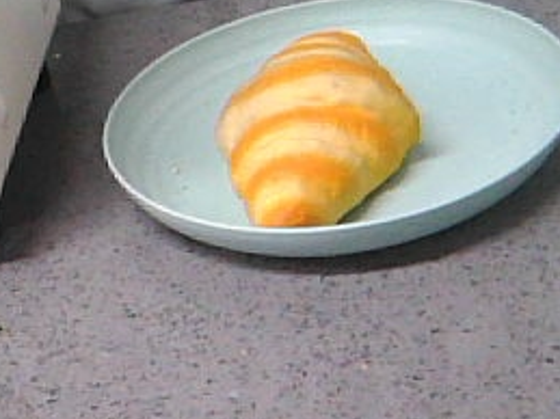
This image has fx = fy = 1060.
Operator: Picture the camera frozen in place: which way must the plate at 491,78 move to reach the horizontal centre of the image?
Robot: left
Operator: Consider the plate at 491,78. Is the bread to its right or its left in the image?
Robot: left
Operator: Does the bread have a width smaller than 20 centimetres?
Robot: yes
